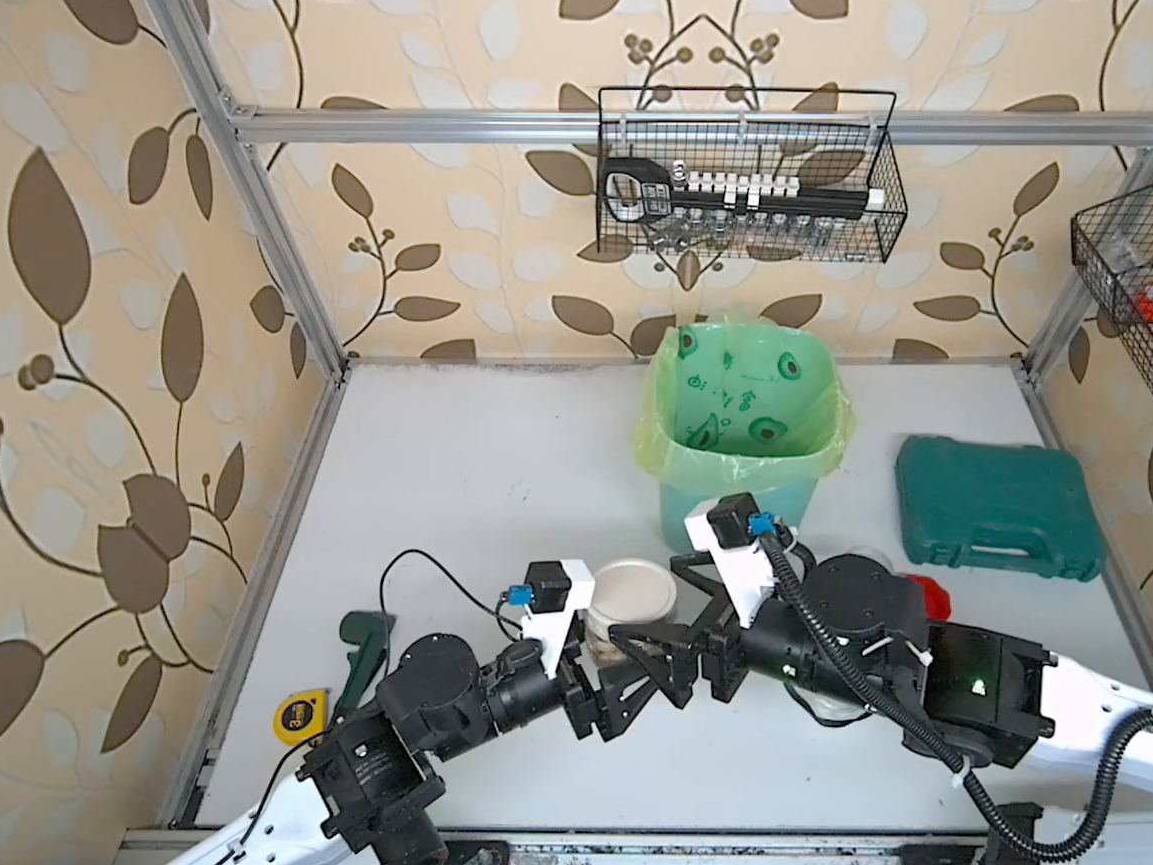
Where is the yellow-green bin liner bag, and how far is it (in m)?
(734, 410), 1.003 m
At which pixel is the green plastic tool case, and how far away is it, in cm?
(1009, 506), 98.3 cm
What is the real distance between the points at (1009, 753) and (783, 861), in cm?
40.7
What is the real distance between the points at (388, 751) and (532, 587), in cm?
16.3
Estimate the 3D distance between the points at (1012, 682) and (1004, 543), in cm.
57.6
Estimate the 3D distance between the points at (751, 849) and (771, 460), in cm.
41.4
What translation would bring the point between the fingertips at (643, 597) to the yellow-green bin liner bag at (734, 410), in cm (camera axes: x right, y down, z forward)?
12.5, -17.1, 38.7
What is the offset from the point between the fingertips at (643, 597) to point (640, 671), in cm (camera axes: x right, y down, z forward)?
-0.2, 5.3, -2.7
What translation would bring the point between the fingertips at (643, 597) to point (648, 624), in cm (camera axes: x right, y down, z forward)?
0.4, 0.6, -6.7
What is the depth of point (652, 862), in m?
0.77
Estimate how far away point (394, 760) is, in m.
0.55
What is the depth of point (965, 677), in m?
0.48
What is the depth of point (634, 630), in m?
0.56
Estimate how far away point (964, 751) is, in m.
0.46
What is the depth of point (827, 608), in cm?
45.7
